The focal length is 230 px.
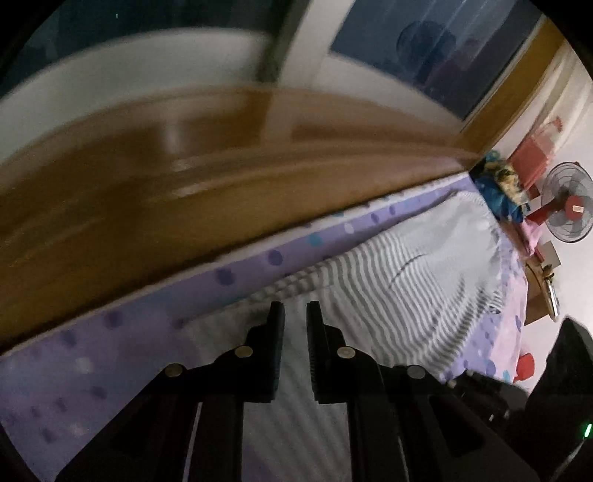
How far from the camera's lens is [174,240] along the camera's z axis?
12.6 cm

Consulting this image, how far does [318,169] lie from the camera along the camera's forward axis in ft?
0.508

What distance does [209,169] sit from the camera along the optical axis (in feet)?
0.359

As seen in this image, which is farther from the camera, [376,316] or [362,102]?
[362,102]

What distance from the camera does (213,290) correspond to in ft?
0.489

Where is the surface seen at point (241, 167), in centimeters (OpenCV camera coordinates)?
(-3.0, -4.5, 11.9)

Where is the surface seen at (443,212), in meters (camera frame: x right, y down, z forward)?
(0.244, -0.059, 0.319)

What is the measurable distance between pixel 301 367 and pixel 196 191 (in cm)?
12.8

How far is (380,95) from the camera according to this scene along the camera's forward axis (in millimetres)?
264

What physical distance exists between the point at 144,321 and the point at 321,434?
5.71 inches

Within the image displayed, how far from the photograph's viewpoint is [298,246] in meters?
0.192

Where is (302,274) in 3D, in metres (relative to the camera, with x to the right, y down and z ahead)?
(0.006, 0.021, 0.180)

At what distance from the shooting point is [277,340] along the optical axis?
0.291 ft

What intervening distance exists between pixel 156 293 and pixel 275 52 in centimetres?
23.7

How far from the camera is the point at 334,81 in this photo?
8.26 inches

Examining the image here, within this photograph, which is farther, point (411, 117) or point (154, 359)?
point (411, 117)

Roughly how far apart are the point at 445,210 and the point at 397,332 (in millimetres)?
260

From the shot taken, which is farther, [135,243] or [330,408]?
[330,408]

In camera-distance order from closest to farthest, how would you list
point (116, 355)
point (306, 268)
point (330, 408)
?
point (116, 355) < point (330, 408) < point (306, 268)

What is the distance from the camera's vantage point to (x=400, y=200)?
0.285 m

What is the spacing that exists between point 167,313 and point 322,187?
0.149 m

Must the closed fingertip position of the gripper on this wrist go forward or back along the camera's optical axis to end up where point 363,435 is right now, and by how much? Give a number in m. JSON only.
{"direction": "back", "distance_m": 0.090}

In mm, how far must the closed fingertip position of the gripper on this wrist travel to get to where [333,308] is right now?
58

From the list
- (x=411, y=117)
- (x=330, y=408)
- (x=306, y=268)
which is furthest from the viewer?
(x=411, y=117)

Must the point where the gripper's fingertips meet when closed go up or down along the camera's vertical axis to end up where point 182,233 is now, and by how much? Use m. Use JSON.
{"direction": "up", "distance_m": 0.043}

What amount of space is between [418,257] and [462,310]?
104 mm

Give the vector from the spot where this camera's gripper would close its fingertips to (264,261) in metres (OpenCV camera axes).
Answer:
(-0.024, -0.024, 0.043)
